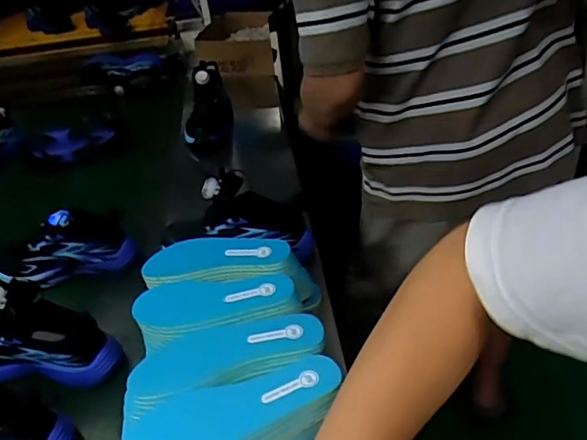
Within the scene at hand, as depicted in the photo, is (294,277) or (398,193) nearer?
(294,277)

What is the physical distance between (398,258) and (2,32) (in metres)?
1.445

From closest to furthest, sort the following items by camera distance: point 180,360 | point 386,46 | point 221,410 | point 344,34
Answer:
point 221,410 → point 180,360 → point 344,34 → point 386,46

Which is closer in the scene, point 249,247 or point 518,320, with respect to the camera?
point 518,320

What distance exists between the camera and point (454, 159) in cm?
81.0

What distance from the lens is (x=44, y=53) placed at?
1441 millimetres

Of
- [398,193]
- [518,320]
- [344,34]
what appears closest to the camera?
[518,320]

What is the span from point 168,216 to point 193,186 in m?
0.088

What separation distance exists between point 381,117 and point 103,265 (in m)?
0.497

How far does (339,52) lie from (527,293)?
47.6cm

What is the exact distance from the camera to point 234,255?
66.3cm

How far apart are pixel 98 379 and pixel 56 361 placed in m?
0.054

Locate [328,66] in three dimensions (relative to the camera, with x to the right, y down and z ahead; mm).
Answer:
(47, -206, 690)

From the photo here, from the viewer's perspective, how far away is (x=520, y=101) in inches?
30.61

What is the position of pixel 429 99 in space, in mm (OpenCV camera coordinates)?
(207, -184, 784)

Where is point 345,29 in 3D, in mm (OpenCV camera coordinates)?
(66, -242, 654)

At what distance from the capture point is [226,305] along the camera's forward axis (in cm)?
61.1

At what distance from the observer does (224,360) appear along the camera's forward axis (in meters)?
0.554

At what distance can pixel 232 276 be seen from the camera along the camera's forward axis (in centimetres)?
64.2

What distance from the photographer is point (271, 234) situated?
0.716 m

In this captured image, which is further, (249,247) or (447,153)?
(447,153)

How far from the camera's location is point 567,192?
0.263 metres

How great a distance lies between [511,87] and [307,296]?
0.437 meters
